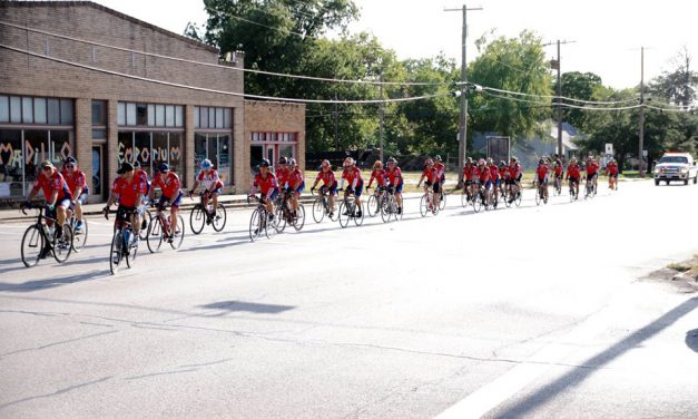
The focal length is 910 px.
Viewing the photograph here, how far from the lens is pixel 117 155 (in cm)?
3419

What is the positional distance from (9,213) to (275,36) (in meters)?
42.0

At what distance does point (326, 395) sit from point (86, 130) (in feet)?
90.5

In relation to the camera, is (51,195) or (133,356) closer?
(133,356)

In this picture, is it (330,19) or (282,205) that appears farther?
(330,19)

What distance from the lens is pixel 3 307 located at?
37.0 ft

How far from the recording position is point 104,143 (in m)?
33.8

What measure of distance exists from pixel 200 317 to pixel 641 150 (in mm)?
72183

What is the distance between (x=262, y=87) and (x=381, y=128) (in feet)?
40.8

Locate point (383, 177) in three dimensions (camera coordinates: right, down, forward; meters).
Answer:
(1.03, -0.95, 27.09)

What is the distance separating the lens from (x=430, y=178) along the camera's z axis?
1169 inches

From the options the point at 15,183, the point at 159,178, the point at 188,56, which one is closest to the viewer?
the point at 159,178

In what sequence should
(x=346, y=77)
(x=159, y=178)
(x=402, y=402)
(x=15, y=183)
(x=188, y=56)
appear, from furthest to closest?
(x=346, y=77) > (x=188, y=56) > (x=15, y=183) > (x=159, y=178) > (x=402, y=402)

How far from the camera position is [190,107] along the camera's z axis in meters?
37.9

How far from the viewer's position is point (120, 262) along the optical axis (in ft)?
52.5

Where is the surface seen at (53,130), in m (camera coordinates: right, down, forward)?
(-10.40, -2.77, 31.95)

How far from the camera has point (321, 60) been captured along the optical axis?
70.3 m

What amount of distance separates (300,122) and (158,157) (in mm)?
10050

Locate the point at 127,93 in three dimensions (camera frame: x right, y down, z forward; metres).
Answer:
(-8.47, -4.45, 34.62)

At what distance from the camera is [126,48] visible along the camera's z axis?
3450cm

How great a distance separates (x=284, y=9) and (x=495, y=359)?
207 ft

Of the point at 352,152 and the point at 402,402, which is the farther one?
the point at 352,152

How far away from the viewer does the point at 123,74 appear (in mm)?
32906
